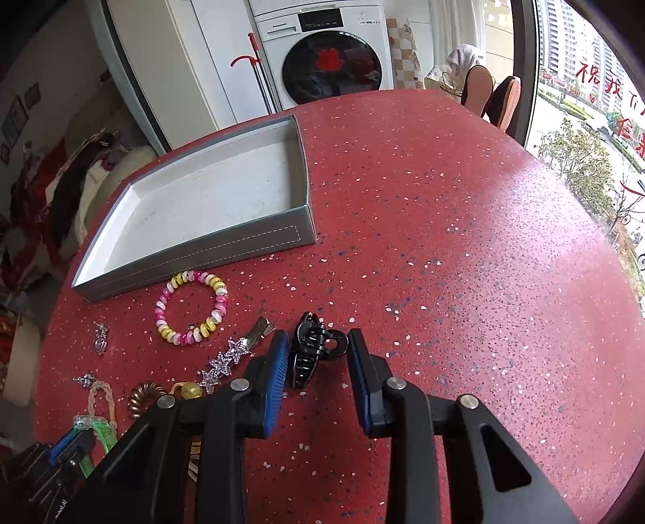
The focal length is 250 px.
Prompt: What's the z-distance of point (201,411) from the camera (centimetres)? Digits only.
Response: 6.5

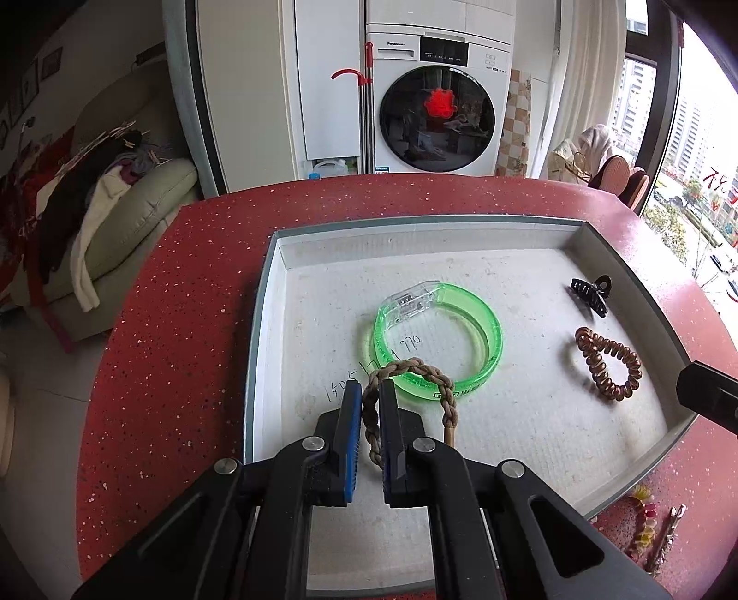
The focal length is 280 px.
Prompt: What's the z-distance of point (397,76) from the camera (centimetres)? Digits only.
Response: 78.4

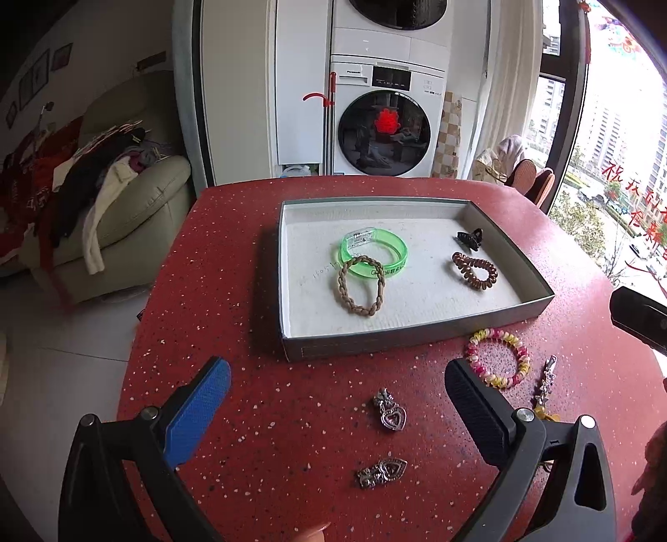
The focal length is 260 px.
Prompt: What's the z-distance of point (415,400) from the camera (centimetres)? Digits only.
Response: 17.7

